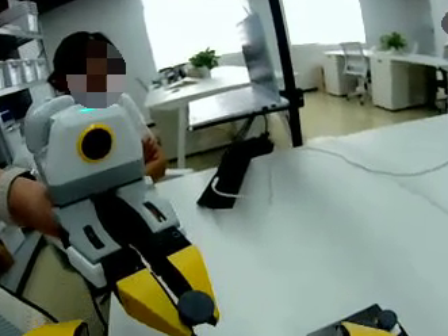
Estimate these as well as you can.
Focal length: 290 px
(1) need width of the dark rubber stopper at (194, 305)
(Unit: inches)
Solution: around 0.7 in
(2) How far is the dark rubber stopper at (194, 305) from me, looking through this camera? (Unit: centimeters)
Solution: around 13.4 cm
